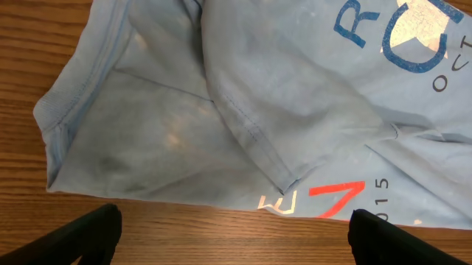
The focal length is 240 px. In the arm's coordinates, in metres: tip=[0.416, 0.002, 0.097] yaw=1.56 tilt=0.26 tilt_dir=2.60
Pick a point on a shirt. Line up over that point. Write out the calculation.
Shirt: pixel (222, 110)
Spot straight below the gripper: (218, 144)
Gap right in the image ≈ 0.003 m
Gap up in the image ≈ 0.028 m
Image right, in the arm's axes = (cos(yaw), sin(yaw)) = (cos(1.56), sin(1.56)) = (0.011, 1.000)
Image up, in the arm's axes = (-sin(yaw), cos(yaw)) = (-1.000, 0.011)
Move = gap right × image right + gap up × image up = 0.003 × (0.011, 1.000) + 0.028 × (-1.000, 0.011) = (-0.028, 0.003) m
Goal = tip + move = (0.416, 0.002) + (-0.028, 0.003) = (0.388, 0.005) m
Length of the move = √((-0.028)² + 0.003²) = 0.028 m
Lined up already (within 0.02 m)? 0.028 ≥ 0.02, so no
